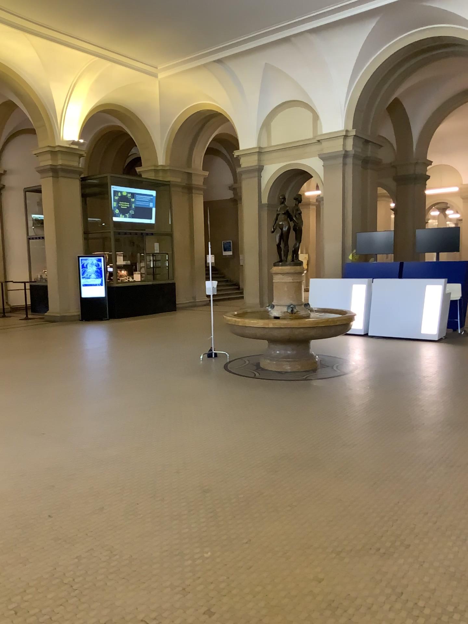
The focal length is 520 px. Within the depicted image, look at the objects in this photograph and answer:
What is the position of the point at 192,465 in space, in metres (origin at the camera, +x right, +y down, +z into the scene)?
(-0.31, 1.24, 4.02)

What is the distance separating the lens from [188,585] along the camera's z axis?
2555 mm

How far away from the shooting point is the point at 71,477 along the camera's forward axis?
3.83 metres

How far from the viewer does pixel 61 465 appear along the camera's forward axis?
405cm

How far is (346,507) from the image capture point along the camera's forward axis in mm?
3293

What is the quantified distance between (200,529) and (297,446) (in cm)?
150

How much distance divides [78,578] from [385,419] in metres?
3.20

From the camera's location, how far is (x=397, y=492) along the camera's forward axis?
347 cm

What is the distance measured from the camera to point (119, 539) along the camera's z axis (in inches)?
117

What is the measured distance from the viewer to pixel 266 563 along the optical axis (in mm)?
2717

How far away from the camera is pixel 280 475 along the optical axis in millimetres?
3807

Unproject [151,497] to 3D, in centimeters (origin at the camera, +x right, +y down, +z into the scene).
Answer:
(-55, 130, 350)

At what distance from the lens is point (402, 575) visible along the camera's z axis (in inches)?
102

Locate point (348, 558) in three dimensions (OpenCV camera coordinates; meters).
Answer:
(0.61, 1.34, 2.74)
